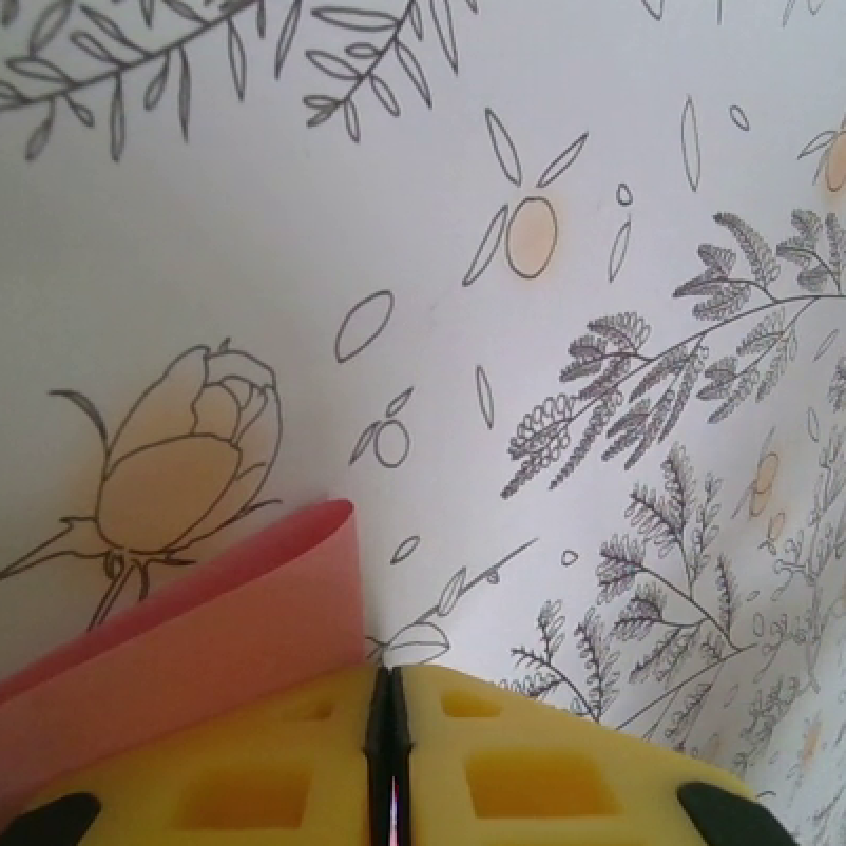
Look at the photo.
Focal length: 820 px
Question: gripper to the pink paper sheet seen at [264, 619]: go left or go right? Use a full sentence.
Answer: With respect to the fingers, the pink paper sheet seen at [264, 619] is located on the left.

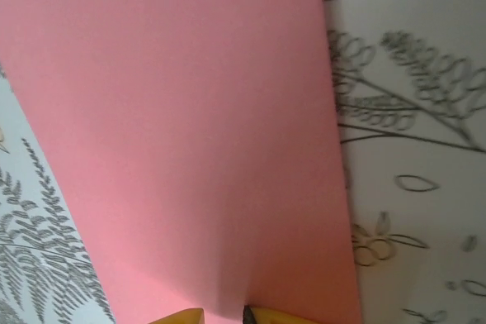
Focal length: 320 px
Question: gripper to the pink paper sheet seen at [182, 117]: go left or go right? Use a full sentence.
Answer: With respect to the fingers, the pink paper sheet seen at [182, 117] is located on the left.

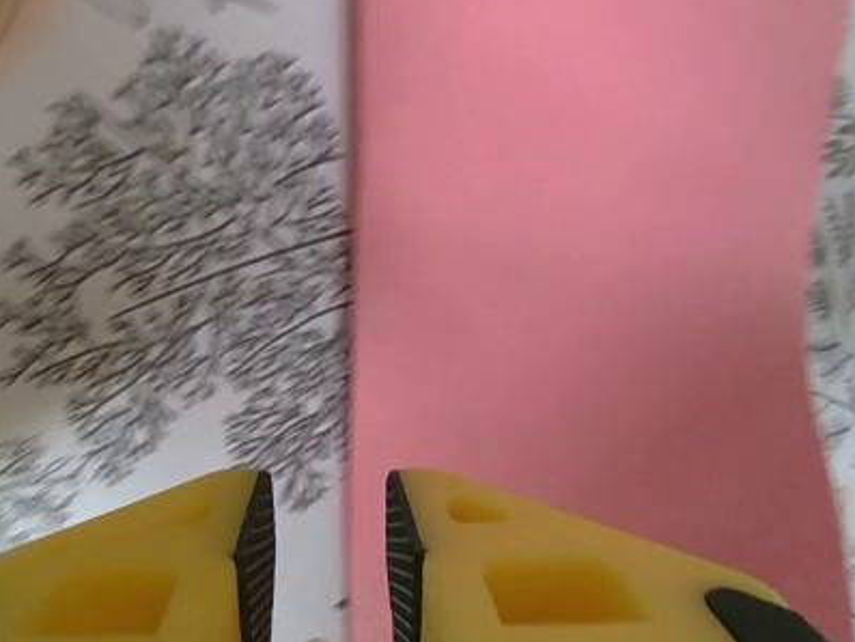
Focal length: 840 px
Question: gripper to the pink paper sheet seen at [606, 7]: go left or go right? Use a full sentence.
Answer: With respect to the fingers, the pink paper sheet seen at [606, 7] is located on the right.

